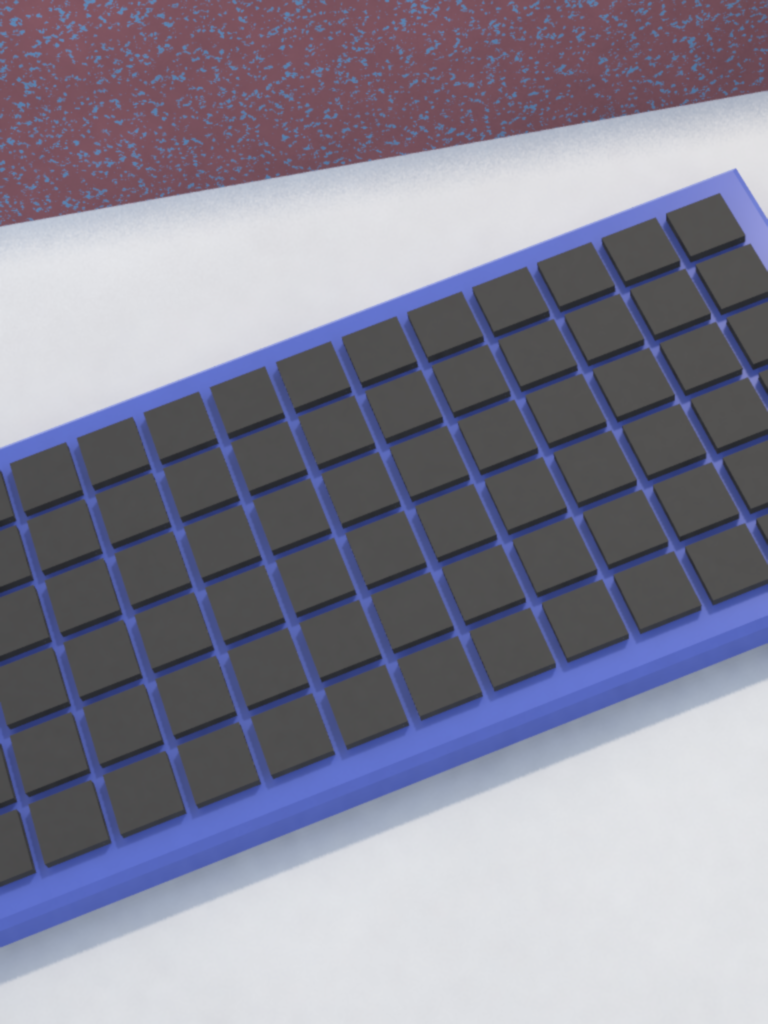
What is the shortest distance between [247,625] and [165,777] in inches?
1.69

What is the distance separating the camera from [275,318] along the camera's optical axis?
50.3cm

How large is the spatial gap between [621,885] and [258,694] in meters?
0.098

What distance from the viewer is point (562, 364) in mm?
463

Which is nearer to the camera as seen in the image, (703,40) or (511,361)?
(511,361)

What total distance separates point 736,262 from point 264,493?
0.459 feet

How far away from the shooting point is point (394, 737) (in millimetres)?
422

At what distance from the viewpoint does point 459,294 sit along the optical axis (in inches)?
18.81

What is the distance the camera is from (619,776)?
42.5cm

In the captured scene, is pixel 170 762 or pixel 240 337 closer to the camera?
pixel 170 762

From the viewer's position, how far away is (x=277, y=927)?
418 mm

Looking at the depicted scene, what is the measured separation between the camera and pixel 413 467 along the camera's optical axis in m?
0.454

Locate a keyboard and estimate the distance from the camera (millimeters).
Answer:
(381, 550), 443 millimeters

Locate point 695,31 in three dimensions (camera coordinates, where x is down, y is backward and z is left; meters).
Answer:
(-0.181, -0.663, -0.117)

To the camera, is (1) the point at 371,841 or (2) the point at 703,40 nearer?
(1) the point at 371,841

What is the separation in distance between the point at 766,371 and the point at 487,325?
0.075 metres

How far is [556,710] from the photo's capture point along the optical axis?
1.385 ft

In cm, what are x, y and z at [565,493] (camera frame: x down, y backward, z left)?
(-0.5, -44.8, -4.6)
